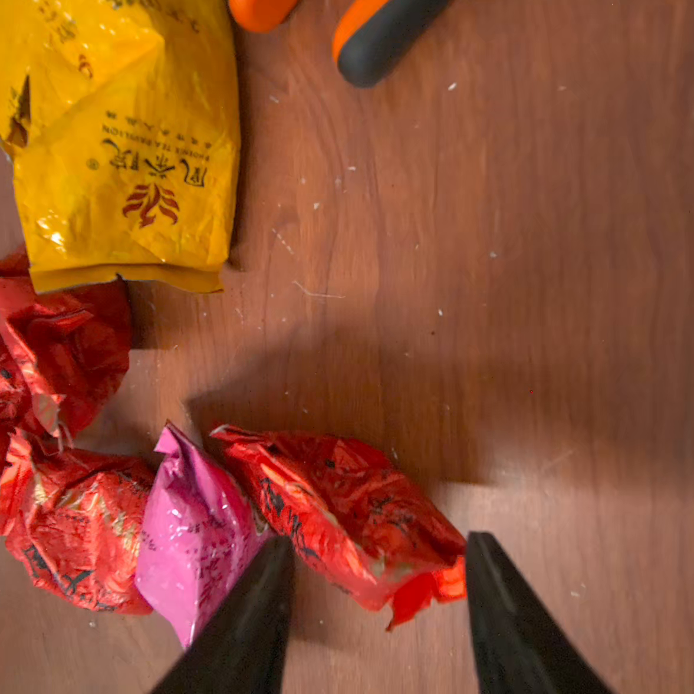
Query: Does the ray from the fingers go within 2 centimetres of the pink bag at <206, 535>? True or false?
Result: False
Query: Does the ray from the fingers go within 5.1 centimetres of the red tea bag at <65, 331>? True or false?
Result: False
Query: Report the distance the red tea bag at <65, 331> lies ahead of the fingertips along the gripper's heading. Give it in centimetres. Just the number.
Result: 5.4
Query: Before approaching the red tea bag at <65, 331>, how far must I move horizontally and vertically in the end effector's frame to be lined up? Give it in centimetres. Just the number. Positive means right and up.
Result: [-10.6, 3.0]
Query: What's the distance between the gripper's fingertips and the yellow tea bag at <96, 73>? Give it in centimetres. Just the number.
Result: 14.4
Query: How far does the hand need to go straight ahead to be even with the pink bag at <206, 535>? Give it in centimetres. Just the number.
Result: 1.8
